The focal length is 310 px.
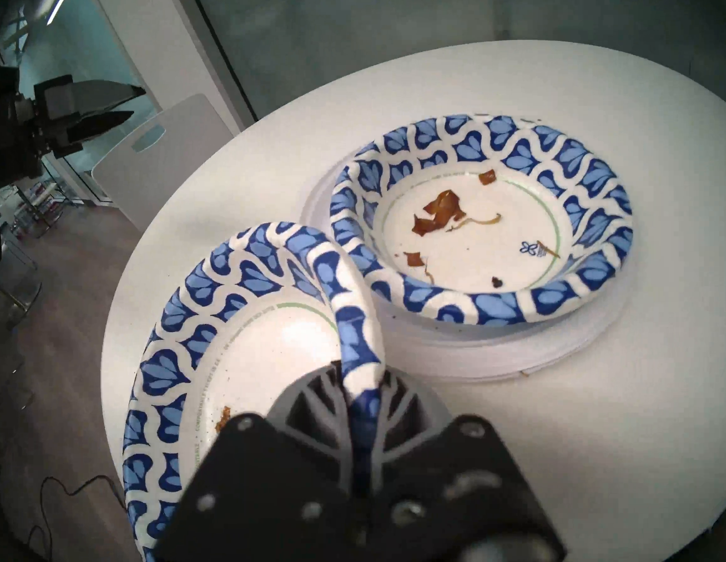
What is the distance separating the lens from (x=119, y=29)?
931 millimetres

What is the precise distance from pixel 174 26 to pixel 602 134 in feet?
4.203

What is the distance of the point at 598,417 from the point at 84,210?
15.563ft

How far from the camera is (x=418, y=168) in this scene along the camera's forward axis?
24.5cm

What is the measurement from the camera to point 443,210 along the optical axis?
0.230 meters

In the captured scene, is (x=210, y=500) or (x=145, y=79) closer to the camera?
(x=210, y=500)

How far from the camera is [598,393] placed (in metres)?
0.147

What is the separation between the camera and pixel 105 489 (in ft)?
3.264

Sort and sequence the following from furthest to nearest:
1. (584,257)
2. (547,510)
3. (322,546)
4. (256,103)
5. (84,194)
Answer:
(84,194) → (256,103) → (584,257) → (547,510) → (322,546)

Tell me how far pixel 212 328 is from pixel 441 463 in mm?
189

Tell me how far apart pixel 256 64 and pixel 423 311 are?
3.909 feet

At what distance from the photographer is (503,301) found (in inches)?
5.24

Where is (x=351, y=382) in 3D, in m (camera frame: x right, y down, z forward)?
(-0.004, 0.034, 0.103)

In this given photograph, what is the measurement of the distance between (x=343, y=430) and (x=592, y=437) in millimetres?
138

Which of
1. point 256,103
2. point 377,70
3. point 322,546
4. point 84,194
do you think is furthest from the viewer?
point 84,194

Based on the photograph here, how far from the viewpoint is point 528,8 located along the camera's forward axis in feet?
1.801

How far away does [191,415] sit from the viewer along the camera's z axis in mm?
190

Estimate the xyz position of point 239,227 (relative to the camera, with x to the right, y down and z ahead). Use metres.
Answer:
(-0.145, -0.064, 0.352)

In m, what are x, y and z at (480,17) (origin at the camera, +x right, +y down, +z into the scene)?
(0.277, -0.619, 0.618)

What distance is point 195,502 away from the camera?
49 mm

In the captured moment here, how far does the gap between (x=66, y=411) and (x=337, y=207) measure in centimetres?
206.9

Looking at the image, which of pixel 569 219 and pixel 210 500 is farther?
pixel 569 219

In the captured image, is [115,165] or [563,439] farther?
[115,165]
